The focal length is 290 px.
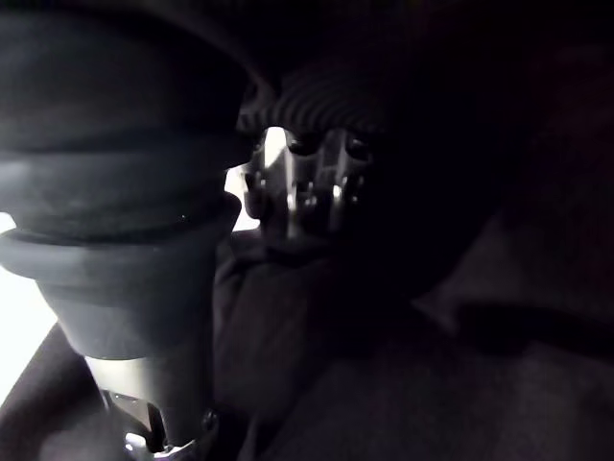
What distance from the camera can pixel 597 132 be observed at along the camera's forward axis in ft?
0.336

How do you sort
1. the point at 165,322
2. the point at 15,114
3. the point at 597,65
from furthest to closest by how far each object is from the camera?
1. the point at 597,65
2. the point at 165,322
3. the point at 15,114

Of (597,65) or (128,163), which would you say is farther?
(597,65)

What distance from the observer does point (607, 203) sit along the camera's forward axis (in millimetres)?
101

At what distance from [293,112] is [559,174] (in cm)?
10.8

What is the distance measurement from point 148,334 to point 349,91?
7.1 cm

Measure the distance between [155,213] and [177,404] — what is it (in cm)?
4.9

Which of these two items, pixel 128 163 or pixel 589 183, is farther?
pixel 589 183

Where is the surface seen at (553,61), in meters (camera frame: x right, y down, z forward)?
(0.066, -0.047, 0.073)

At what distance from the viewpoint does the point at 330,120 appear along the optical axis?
0.078 meters

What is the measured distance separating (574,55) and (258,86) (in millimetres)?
84

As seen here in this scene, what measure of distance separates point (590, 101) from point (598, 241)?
0.051m

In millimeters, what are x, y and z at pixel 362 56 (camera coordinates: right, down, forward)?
(13, -39, 60)

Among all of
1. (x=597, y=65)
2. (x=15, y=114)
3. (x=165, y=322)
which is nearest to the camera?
(x=15, y=114)

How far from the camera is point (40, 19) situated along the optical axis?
3.3cm

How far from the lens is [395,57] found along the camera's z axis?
0.062 m

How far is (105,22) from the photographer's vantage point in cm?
3.5

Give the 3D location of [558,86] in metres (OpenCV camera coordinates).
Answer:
(0.069, -0.041, 0.074)

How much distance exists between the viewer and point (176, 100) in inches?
1.72

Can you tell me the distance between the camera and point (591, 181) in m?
0.104

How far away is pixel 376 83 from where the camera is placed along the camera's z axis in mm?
69

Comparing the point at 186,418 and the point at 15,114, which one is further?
the point at 186,418
